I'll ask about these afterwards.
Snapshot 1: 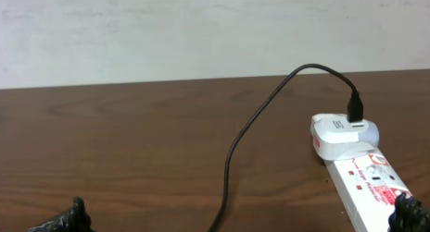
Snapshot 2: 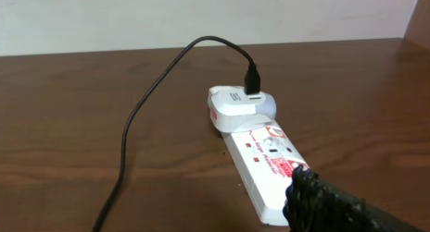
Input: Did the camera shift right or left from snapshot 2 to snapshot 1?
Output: Left.
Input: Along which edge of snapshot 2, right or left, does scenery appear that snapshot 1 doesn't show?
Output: Right.
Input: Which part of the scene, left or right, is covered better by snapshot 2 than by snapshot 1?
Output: Right.
